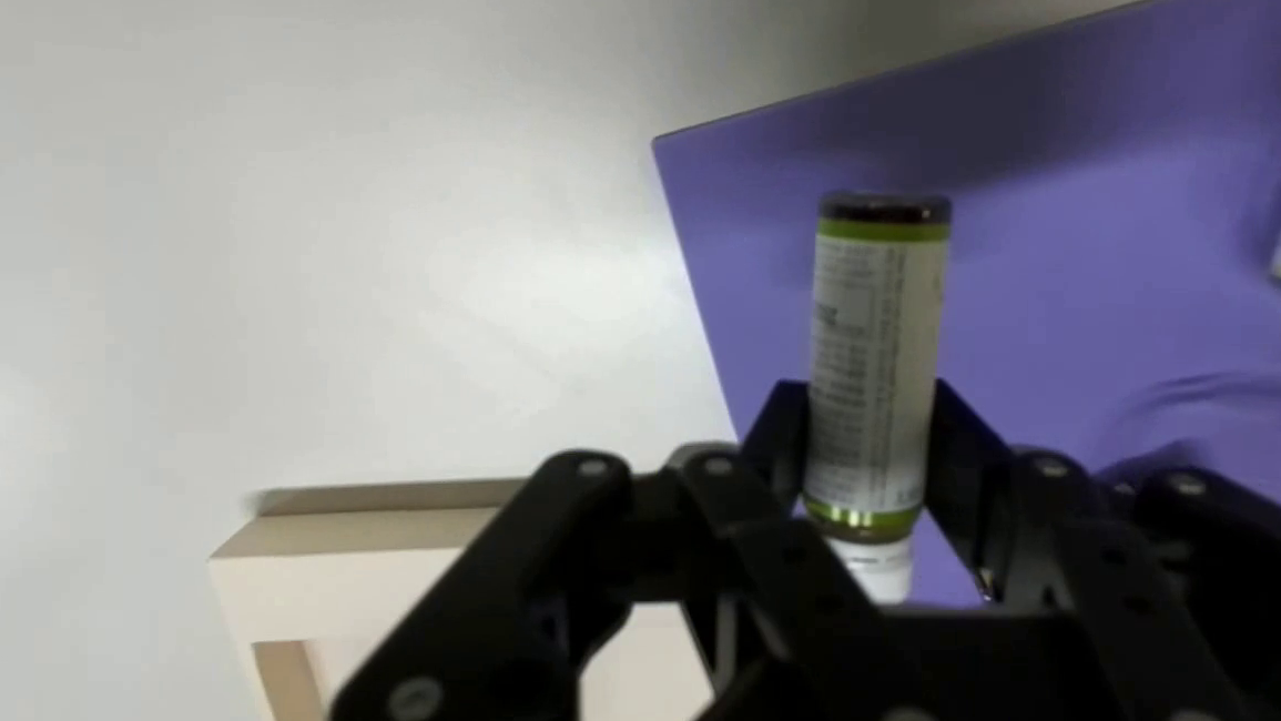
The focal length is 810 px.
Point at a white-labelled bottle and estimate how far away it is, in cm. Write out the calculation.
Pixel: (875, 312)
Edges: (809, 391), (932, 401)
Span in pixels = sqrt((932 - 809)^2 + (401 - 391)^2) = 123 px
Real span ≈ 2.3 cm
Distance from the camera = focal length * real span / span in pixels = 810 * 2.3 / 123 = 15.1 cm
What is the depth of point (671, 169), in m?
0.24
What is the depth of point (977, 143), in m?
0.24
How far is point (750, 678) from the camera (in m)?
0.09
